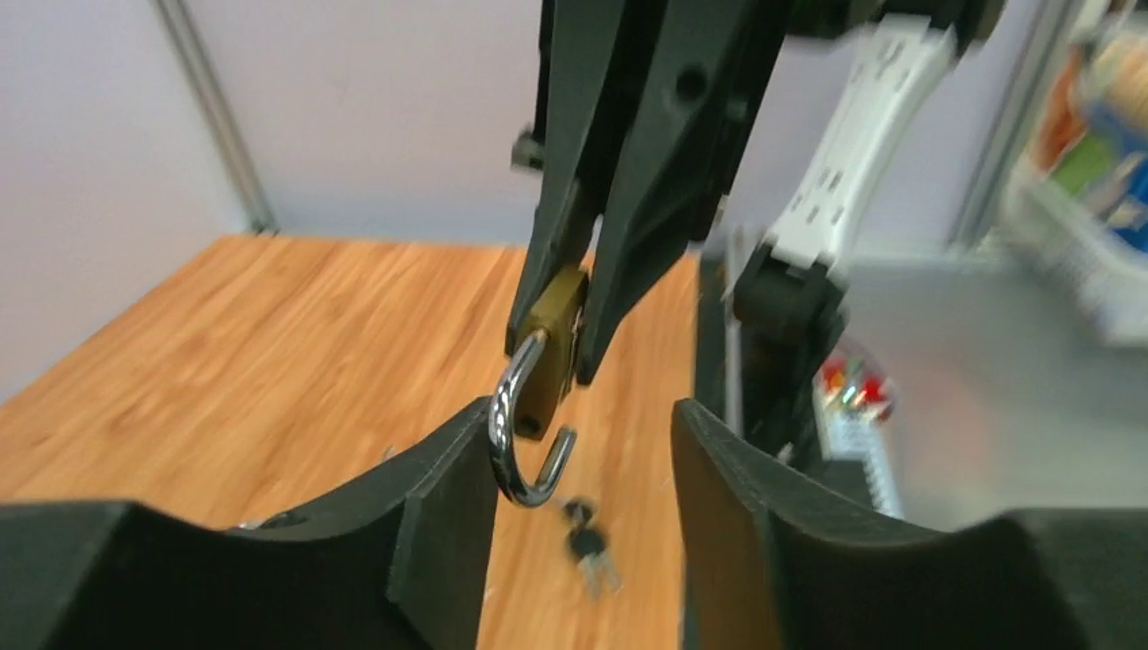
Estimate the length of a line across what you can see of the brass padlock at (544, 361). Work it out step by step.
Real size ≈ 4.3 cm
Edge pixels: (531, 439), (560, 271)
Size in pixels = √((560 - 531)² + (439 - 271)²) = 170 px
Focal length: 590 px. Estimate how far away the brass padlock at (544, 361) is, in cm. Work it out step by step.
Depth = focal length × real size / size in pixels = 590 × 4.3 / 170 = 14.9 cm
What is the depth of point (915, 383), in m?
0.567
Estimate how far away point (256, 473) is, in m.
0.516
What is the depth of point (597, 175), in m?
0.157
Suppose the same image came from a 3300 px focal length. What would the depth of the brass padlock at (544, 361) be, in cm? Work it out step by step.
Depth = focal length × real size / size in pixels = 3300 × 4.3 / 170 = 83.5 cm
